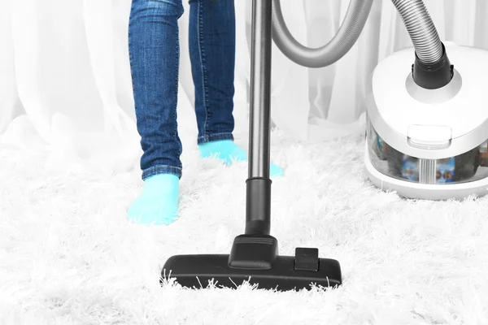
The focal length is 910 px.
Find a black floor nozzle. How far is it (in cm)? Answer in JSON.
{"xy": [254, 267], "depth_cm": 141.8}
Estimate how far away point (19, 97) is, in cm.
243.9
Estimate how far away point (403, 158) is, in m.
1.836
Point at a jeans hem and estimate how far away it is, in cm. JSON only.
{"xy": [161, 171], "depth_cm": 176.9}
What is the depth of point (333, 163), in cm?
206.5
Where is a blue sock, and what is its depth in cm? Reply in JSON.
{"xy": [232, 154], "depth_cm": 207.6}
